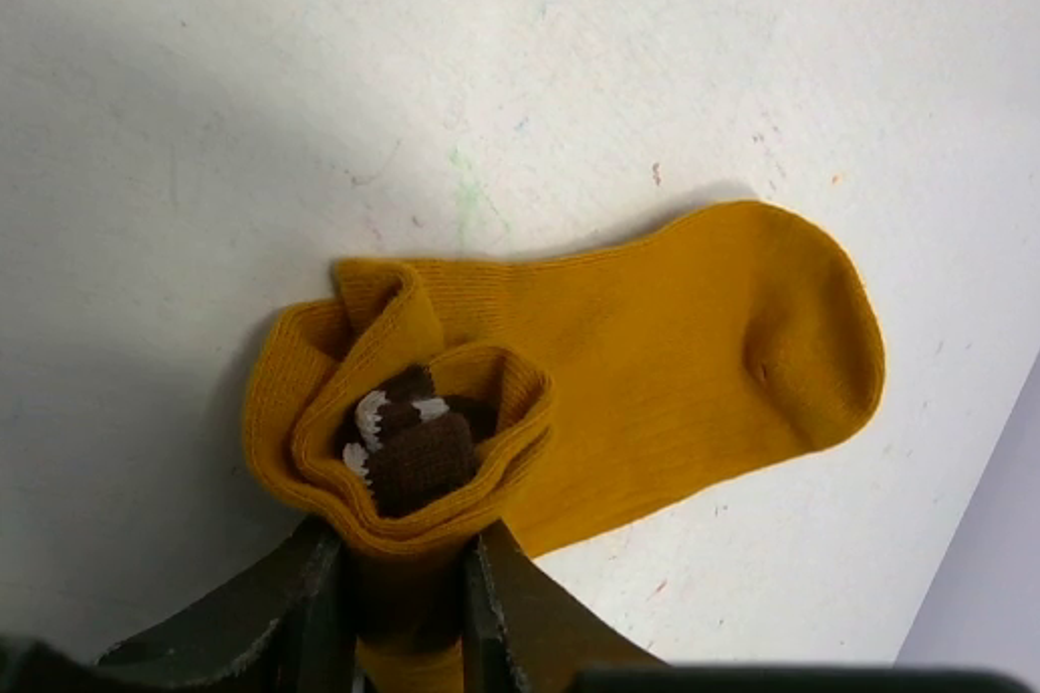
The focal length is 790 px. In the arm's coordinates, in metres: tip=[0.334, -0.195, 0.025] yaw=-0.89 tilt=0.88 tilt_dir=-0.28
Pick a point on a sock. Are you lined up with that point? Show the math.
Sock: at (682, 359)
Going straight down, the gripper lands at: (363, 482)
Gap right in the image ≈ 0.096 m
Gap up in the image ≈ 0.006 m
Image right, in the arm's axes = (cos(yaw), sin(yaw)) = (cos(-0.89), sin(-0.89)) = (0.629, -0.777)
Image up, in the arm's axes = (-sin(yaw), cos(yaw)) = (0.777, 0.629)
Move = gap right × image right + gap up × image up = 0.096 × (0.629, -0.777) + 0.006 × (0.777, 0.629) = (0.065, -0.071) m
Target = tip + move = (0.334, -0.195) + (0.065, -0.071) = (0.399, -0.266) m
Length of the move = √(0.065² + (-0.071)²) = 0.096 m
Lined up (within 0.02 m)? 0.096 ≥ 0.02, so no
